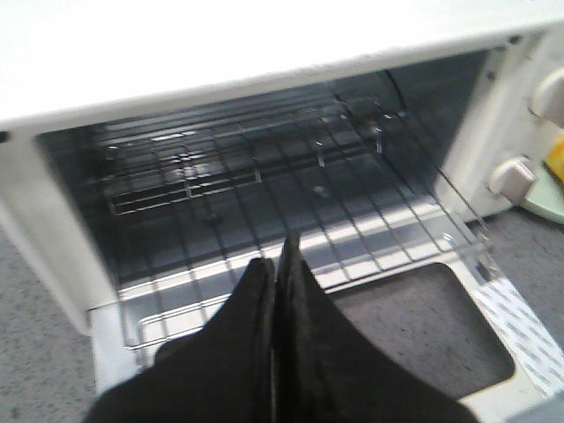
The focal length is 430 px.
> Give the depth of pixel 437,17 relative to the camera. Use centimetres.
22.5 centimetres.
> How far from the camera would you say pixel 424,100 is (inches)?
14.2 inches.
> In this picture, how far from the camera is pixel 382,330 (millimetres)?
324 millimetres.
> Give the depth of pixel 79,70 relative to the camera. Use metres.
0.181 metres.
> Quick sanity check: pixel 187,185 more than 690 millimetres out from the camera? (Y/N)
N.
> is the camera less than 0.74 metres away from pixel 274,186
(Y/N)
Y.
